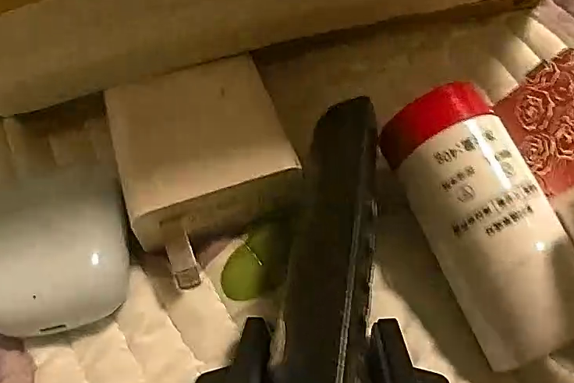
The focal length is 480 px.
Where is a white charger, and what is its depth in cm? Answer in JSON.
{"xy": [199, 147], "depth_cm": 12.5}
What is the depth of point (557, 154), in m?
0.146
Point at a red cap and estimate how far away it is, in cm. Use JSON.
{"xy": [437, 115], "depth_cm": 11.7}
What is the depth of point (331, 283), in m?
0.098
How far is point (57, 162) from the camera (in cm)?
14.1
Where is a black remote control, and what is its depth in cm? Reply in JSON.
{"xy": [331, 241], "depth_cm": 10.4}
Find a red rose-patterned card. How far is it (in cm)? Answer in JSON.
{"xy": [573, 132], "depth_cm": 14.7}
